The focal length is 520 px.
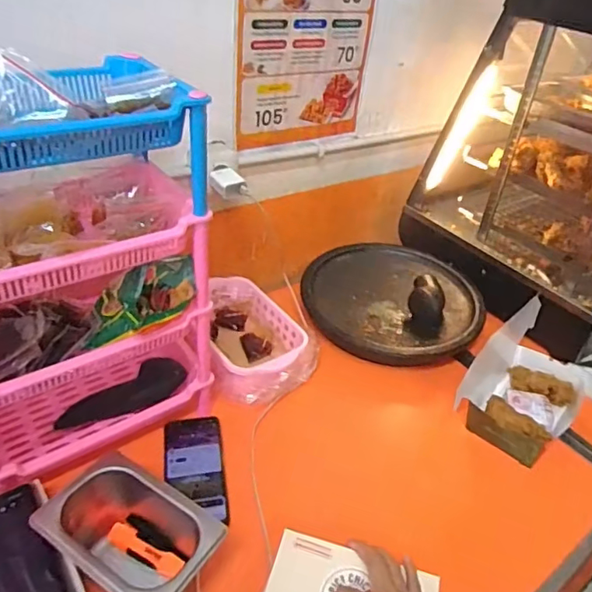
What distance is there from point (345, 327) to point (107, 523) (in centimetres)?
48.2

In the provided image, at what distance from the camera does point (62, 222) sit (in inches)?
24.39

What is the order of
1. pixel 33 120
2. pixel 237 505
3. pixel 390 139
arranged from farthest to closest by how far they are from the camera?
1. pixel 390 139
2. pixel 237 505
3. pixel 33 120

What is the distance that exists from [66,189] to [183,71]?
1.048 ft

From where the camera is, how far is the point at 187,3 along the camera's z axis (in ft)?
2.620

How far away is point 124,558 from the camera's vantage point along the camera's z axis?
62.2 cm

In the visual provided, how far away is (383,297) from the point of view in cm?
102.4

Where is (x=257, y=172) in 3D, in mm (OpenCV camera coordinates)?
(-73, -249, 1032)

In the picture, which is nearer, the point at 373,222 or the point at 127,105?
the point at 127,105

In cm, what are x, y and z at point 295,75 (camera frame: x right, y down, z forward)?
(0.1, -42.1, 97.1)

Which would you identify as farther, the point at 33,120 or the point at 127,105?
the point at 127,105

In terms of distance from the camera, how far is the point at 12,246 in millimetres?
558

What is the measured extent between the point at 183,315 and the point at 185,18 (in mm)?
479

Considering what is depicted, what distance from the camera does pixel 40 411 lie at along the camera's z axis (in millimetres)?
776

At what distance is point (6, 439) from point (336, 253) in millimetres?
664

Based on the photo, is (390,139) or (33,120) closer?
(33,120)

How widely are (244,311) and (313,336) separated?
164 mm

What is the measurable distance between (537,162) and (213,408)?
2.308 ft

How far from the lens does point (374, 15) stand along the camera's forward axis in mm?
1011

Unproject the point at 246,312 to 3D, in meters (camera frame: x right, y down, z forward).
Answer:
(-0.090, 0.026, 0.988)

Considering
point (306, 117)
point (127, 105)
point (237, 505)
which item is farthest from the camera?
point (306, 117)

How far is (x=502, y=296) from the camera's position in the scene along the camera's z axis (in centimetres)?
101.4

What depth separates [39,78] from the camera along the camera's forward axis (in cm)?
50.5
